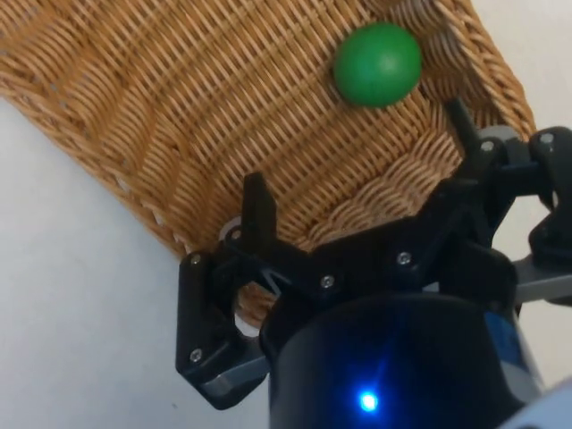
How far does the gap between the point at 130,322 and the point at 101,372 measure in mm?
48

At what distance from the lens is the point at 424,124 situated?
333mm

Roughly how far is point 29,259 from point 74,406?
0.126m

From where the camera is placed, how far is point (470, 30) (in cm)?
26.6

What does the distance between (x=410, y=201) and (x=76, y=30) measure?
0.204 meters

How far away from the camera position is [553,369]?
45.6 cm

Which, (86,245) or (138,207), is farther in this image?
(86,245)

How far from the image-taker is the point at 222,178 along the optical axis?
1.081 ft

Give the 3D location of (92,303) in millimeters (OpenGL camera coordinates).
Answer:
(-132, -53, -369)

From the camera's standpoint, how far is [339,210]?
345 millimetres

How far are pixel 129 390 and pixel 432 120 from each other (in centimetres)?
28.7

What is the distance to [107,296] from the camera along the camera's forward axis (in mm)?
368

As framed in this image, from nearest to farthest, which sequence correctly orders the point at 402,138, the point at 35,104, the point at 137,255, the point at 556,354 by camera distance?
1. the point at 35,104
2. the point at 402,138
3. the point at 137,255
4. the point at 556,354

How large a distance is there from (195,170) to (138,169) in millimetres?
43

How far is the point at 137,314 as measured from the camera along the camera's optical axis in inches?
14.87

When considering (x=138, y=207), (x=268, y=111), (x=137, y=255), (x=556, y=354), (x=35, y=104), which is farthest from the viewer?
(x=556, y=354)

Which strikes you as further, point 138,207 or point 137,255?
point 137,255

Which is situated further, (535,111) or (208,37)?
(535,111)

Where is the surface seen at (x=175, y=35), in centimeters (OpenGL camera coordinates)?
(-6.0, 10.1, -29.1)

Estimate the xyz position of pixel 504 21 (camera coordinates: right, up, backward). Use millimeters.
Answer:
(126, 118, -320)

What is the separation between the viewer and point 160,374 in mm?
404

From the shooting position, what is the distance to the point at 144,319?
380mm

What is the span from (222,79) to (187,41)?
2.7cm
